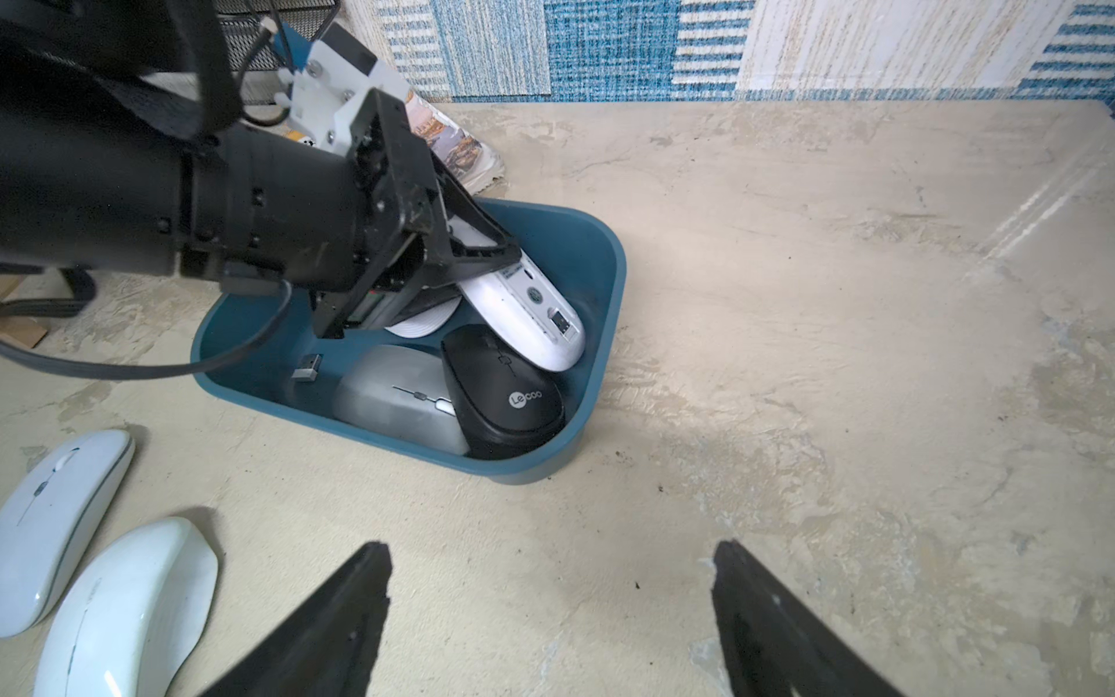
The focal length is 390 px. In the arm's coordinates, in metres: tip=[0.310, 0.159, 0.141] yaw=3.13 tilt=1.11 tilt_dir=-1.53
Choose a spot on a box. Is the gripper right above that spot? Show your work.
Box: pixel (596, 283)
Spot straight below the gripper: (580, 616)
Error right in the image ≈ 0.020 m
Error up in the image ≈ 0.176 m
Image right, in the arm's axes = (cos(yaw), sin(yaw)) = (cos(3.13), sin(3.13)) = (-1.000, 0.012)
Image up, in the arm's axes = (-sin(yaw), cos(yaw)) = (-0.012, -1.000)
Move = error right × image right + error up × image up = 0.020 × (-1.000, 0.012) + 0.176 × (-0.012, -1.000) = (-0.022, -0.176) m
Goal = tip + move = (0.310, 0.159) + (-0.022, -0.176) = (0.288, -0.017) m
Length of the move = √((-0.022)² + (-0.176)²) = 0.177 m
Lined up (within 0.02 m)? 0.177 ≥ 0.02, so no
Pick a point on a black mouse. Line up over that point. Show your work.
Black mouse: pixel (500, 393)
Spot straight below the gripper: (580, 616)
Error right in the image ≈ -0.039 m
Error up in the image ≈ 0.097 m
Image right, in the arm's axes = (cos(yaw), sin(yaw)) = (cos(3.13), sin(3.13)) = (-1.000, 0.012)
Image up, in the arm's axes = (-sin(yaw), cos(yaw)) = (-0.012, -1.000)
Move = error right × image right + error up × image up = -0.039 × (-1.000, 0.012) + 0.097 × (-0.012, -1.000) = (0.038, -0.097) m
Goal = tip + move = (0.310, 0.159) + (0.038, -0.097) = (0.348, 0.062) m
Length of the move = √(0.038² + (-0.097)²) = 0.104 m
Lined up to begin with (within 0.02 m)? 0.104 ≥ 0.02, so no
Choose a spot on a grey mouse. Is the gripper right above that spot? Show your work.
Grey mouse: pixel (393, 399)
Spot straight below the gripper: (580, 616)
Error right in the image ≈ -0.109 m
Error up in the image ≈ 0.103 m
Image right, in the arm's axes = (cos(yaw), sin(yaw)) = (cos(3.13), sin(3.13)) = (-1.000, 0.012)
Image up, in the arm's axes = (-sin(yaw), cos(yaw)) = (-0.012, -1.000)
Move = error right × image right + error up × image up = -0.109 × (-1.000, 0.012) + 0.103 × (-0.012, -1.000) = (0.108, -0.104) m
Goal = tip + move = (0.310, 0.159) + (0.108, -0.104) = (0.418, 0.055) m
Length of the move = √(0.108² + (-0.104)²) = 0.150 m
Lined up (within 0.02 m)? 0.150 ≥ 0.02, so no
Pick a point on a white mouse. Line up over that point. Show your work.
White mouse: pixel (529, 315)
Spot straight below the gripper: (580, 616)
Error right in the image ≈ -0.023 m
Error up in the image ≈ 0.139 m
Image right, in the arm's axes = (cos(yaw), sin(yaw)) = (cos(3.13), sin(3.13)) = (-1.000, 0.012)
Image up, in the arm's axes = (-sin(yaw), cos(yaw)) = (-0.012, -1.000)
Move = error right × image right + error up × image up = -0.023 × (-1.000, 0.012) + 0.139 × (-0.012, -1.000) = (0.021, -0.139) m
Goal = tip + move = (0.310, 0.159) + (0.021, -0.139) = (0.331, 0.020) m
Length of the move = √(0.021² + (-0.139)²) = 0.141 m
Lined up to begin with (within 0.02 m)? 0.141 ≥ 0.02, so no
